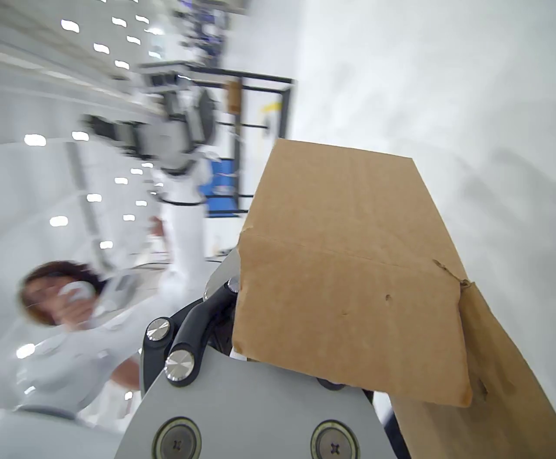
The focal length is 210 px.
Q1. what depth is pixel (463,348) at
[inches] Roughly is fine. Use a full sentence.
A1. Pixel (463,348) is at a depth of 2in.

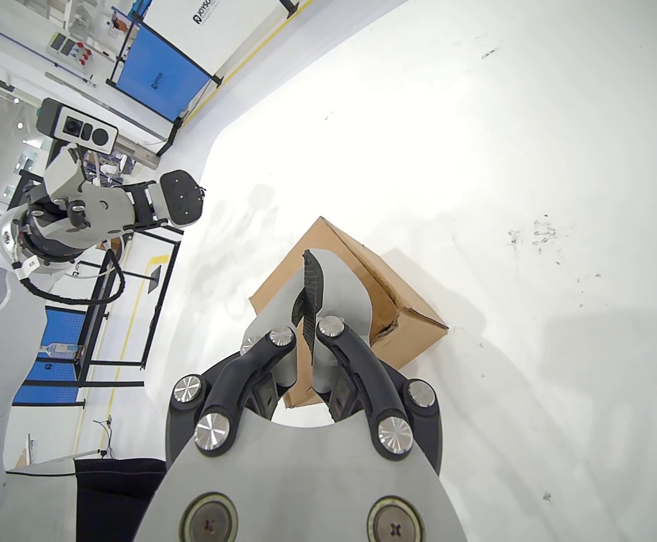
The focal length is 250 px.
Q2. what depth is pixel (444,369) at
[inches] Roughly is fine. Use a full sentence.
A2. Pixel (444,369) is at a depth of 6in.

